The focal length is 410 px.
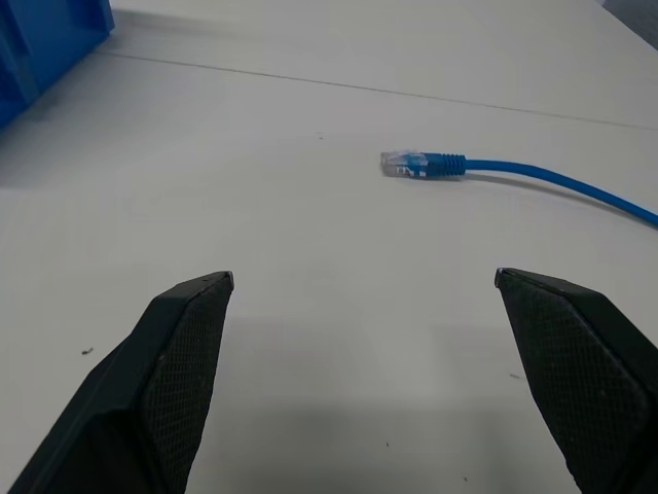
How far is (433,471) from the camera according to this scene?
0.112m

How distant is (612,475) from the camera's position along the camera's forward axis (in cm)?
6.3

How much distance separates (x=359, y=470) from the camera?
0.111 m

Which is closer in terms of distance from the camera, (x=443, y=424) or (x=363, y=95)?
(x=443, y=424)

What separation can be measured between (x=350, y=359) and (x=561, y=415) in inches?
2.67

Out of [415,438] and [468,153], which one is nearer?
[415,438]

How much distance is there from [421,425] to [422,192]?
120mm

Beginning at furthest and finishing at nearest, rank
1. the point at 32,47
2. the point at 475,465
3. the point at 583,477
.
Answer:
the point at 32,47, the point at 475,465, the point at 583,477

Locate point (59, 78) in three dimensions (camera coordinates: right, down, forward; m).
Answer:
(-0.153, -0.098, 0.232)

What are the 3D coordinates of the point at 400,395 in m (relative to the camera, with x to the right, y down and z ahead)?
(0.024, 0.046, 0.126)

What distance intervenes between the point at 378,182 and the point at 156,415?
16.7 cm

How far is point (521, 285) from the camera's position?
9.1cm

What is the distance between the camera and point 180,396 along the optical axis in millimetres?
68

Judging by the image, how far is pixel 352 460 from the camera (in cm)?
11.2

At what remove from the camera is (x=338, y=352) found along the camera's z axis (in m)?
0.133

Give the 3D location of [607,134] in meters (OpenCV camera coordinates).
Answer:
(0.197, -0.078, 0.279)

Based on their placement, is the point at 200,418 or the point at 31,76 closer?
the point at 200,418

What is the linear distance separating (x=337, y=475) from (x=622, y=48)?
505 mm

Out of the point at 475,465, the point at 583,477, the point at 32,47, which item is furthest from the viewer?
the point at 32,47

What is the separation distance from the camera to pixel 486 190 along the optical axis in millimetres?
212

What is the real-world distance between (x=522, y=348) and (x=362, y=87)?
9.05 inches

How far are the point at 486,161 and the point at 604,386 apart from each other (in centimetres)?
16.6

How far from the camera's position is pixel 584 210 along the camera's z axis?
20.9cm
